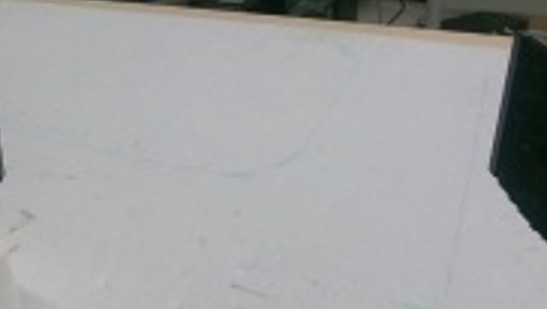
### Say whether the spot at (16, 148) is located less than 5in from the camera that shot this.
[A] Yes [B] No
B

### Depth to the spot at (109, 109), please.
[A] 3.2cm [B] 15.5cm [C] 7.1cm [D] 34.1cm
D

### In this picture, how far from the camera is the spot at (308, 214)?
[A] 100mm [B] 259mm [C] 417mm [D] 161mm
B

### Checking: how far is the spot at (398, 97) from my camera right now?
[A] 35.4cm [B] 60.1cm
A

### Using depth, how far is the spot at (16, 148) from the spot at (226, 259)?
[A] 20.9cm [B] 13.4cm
B

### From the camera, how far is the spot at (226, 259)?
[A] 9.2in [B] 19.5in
A

